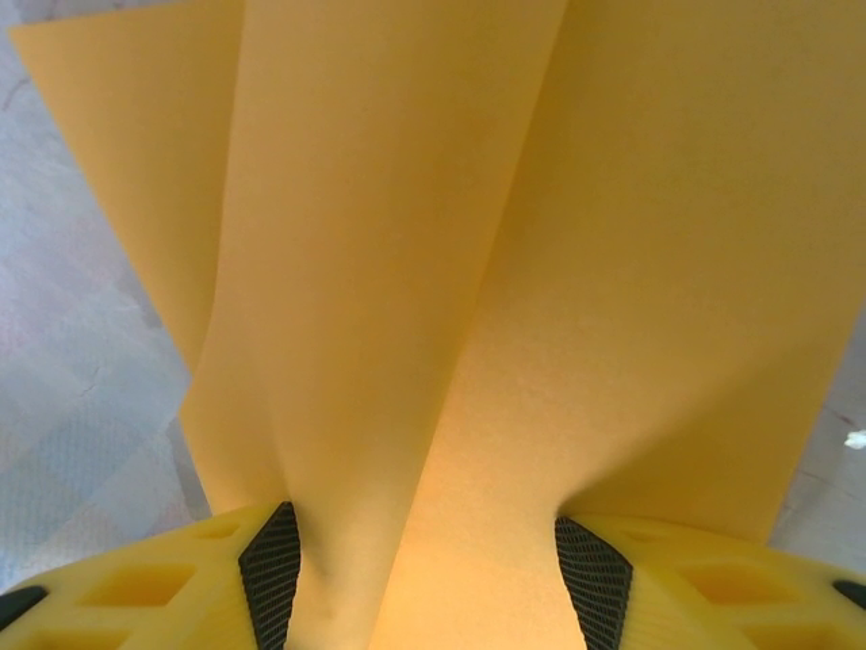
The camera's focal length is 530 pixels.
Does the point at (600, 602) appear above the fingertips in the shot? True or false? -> false
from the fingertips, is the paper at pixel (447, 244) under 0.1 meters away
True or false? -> true
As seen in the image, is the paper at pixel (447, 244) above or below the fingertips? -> above
